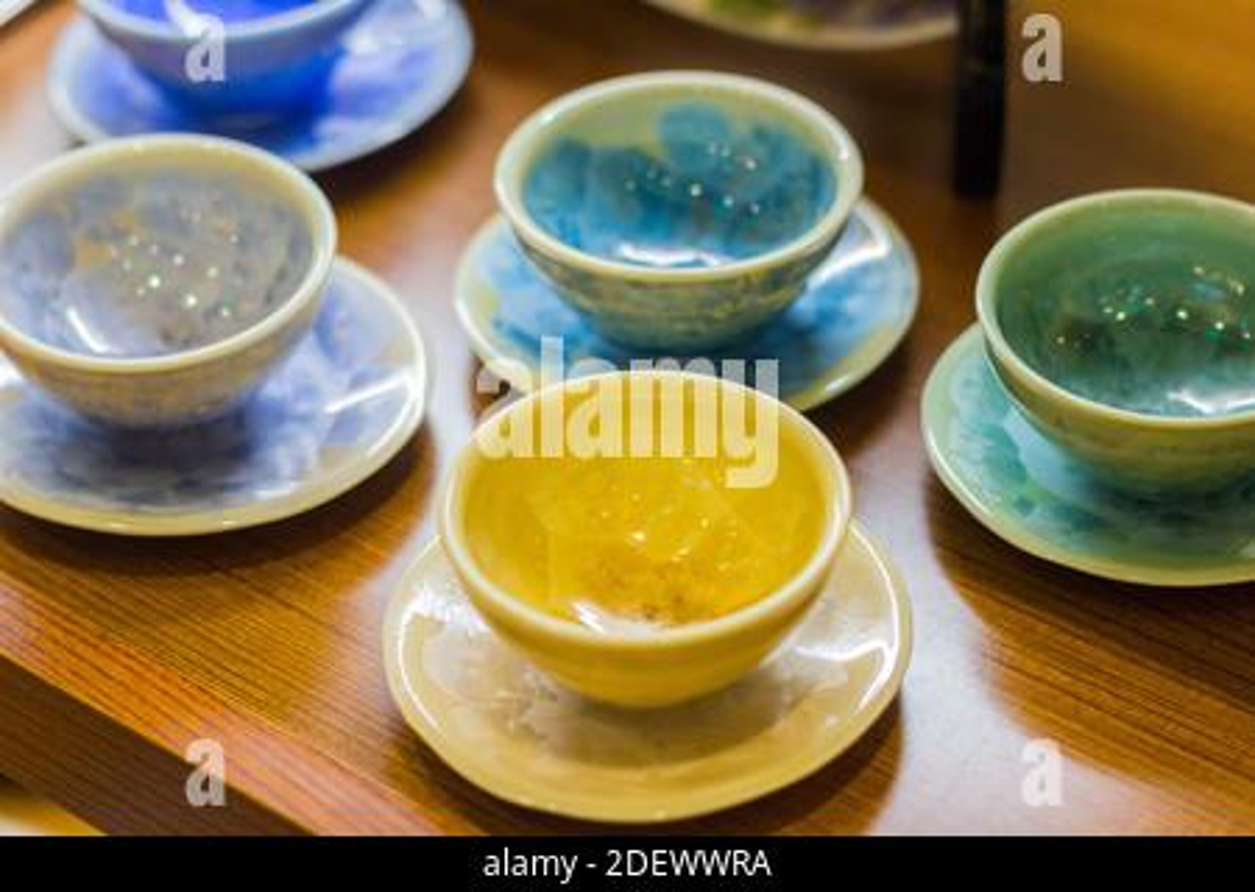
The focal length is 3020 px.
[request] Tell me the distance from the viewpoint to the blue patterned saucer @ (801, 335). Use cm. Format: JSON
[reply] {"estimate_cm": 73.8}
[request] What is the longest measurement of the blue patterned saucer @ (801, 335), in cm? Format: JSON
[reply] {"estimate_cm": 11.1}
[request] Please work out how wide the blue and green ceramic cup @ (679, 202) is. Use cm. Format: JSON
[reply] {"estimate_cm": 9.1}
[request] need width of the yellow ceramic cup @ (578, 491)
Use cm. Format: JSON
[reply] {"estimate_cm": 8.7}
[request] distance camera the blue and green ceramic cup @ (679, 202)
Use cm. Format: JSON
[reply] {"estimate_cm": 78.6}
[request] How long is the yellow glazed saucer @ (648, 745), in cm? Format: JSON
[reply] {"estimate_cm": 10.4}
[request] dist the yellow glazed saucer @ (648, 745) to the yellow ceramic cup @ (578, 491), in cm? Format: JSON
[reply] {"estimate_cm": 6.6}
